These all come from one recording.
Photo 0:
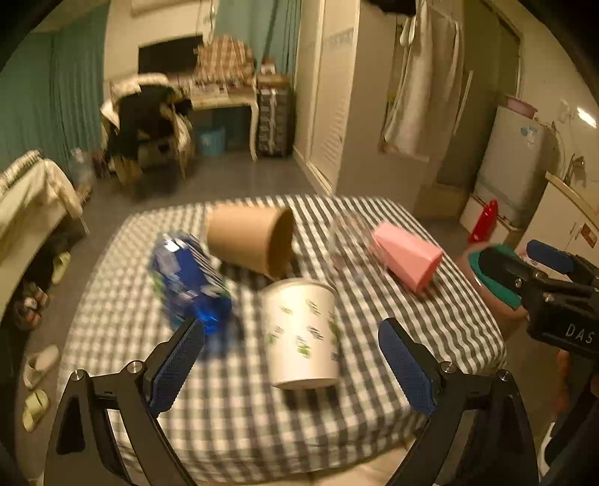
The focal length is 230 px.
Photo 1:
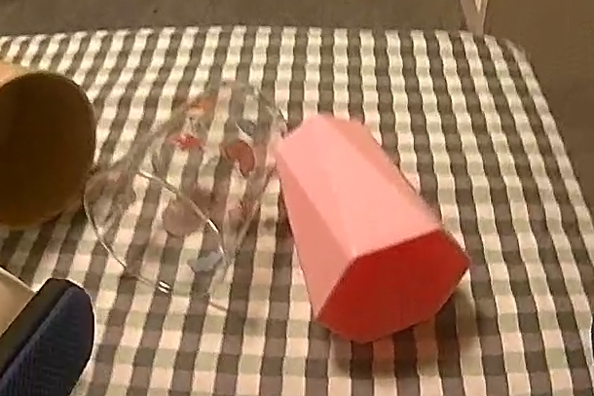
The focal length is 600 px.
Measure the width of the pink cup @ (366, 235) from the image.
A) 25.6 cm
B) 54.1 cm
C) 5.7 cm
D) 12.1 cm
C
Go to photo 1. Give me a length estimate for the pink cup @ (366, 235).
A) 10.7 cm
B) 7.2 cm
A
